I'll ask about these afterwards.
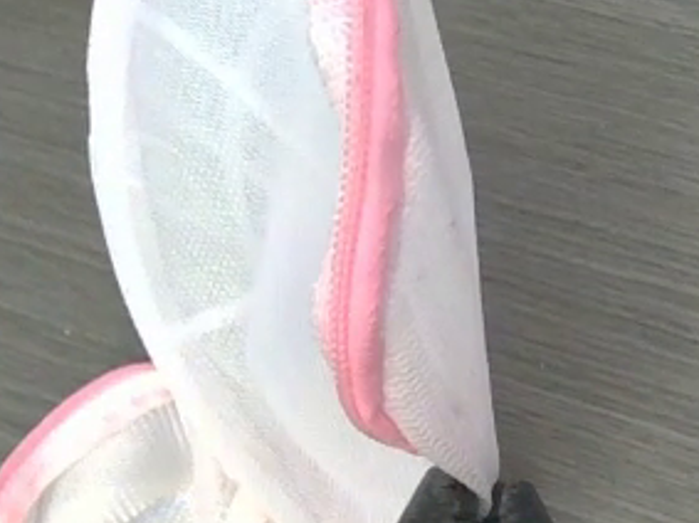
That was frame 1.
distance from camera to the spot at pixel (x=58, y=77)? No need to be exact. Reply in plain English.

Maybe 41 centimeters.

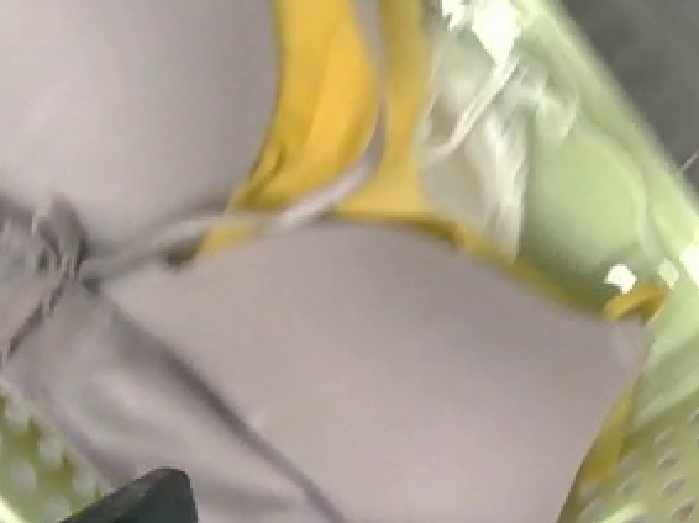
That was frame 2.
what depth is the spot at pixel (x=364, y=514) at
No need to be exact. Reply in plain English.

That's 32 centimeters.

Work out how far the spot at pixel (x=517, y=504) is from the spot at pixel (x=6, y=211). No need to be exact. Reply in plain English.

Approximately 18 centimeters.

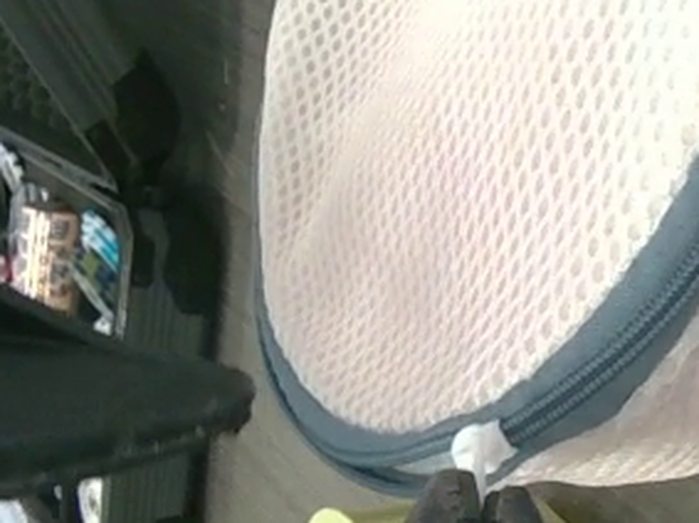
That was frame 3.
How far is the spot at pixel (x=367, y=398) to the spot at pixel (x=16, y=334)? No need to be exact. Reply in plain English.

I get 6 centimeters.

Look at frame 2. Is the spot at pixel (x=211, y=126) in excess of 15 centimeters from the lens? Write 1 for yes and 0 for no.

1

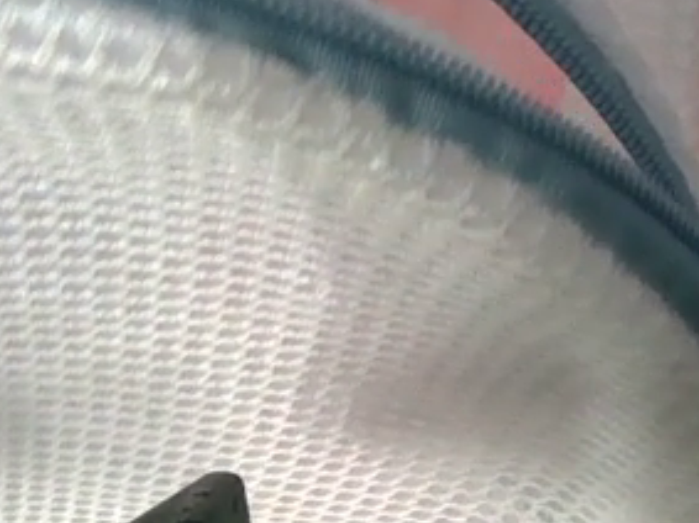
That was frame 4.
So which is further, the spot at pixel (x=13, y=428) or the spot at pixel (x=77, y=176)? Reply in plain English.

The spot at pixel (x=13, y=428) is deeper.

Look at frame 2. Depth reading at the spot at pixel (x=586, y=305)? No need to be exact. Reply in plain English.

Looks like 35 centimeters.

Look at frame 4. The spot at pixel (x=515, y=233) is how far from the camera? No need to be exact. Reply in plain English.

That's 10 centimeters.

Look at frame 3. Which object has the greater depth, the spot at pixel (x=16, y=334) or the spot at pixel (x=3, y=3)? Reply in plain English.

The spot at pixel (x=3, y=3) is more distant.

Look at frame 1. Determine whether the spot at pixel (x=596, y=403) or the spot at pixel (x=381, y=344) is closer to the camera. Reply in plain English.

The spot at pixel (x=381, y=344) is closer to the camera.

